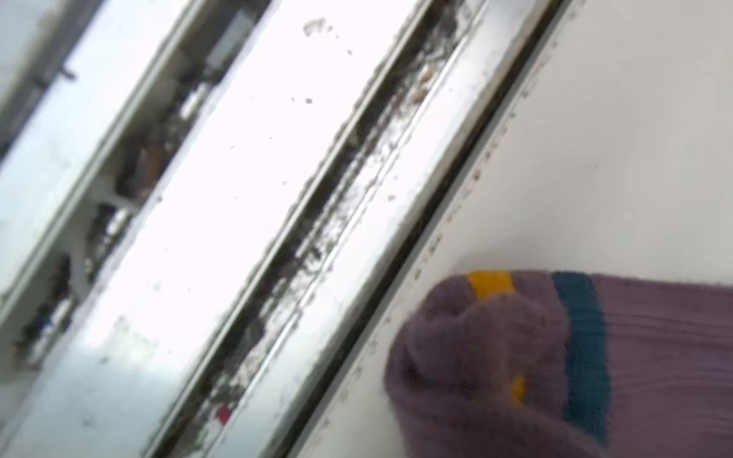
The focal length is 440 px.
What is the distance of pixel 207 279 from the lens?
0.297 feet

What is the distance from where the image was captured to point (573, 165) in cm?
9.1

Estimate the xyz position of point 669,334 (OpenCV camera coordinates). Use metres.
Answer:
(0.071, 0.023, 0.088)

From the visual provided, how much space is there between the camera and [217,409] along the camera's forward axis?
94mm

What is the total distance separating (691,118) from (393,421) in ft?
0.31

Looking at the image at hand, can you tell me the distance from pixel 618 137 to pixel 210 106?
82 millimetres

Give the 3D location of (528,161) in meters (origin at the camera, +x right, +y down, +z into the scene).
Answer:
(0.035, -0.014, 0.091)

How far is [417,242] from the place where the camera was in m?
0.09

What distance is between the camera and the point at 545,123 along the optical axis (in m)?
0.09

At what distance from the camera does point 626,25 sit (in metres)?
0.09

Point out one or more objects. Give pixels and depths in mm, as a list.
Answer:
- metal rail (249, 233): 90 mm

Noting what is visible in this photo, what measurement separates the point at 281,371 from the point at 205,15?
61 millimetres

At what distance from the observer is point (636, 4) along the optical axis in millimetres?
90

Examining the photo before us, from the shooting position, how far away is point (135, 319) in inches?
3.58

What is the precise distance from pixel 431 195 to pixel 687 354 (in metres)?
0.07
